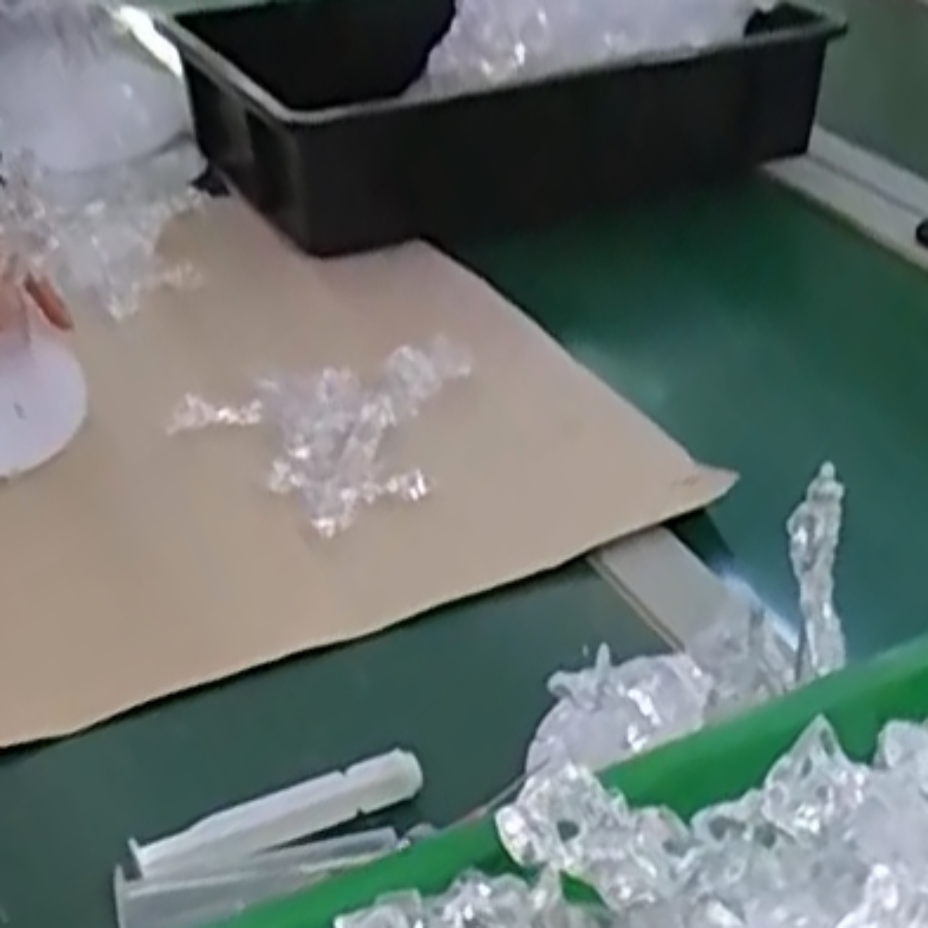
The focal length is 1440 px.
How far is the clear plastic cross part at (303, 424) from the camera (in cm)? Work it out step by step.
Edges: (171, 432), (471, 364)
True size ≈ 14.9 cm
Size in the image = √((471 − 171)² + (432 − 364)²) = 308 px
Distance from the camera = focal length × true size / size in the image = 1440 × 14.9 / 308 = 69.7 cm
